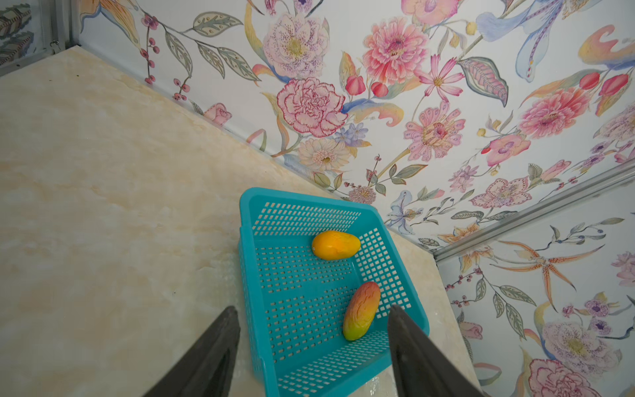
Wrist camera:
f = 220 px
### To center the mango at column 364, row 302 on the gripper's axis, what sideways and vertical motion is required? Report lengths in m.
right by 0.096, down by 0.276

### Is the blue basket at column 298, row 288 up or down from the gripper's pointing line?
down

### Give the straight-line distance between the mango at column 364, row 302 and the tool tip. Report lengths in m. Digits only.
0.370

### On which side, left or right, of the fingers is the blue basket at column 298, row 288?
left

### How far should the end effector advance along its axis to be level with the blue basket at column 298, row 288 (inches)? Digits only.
9.0

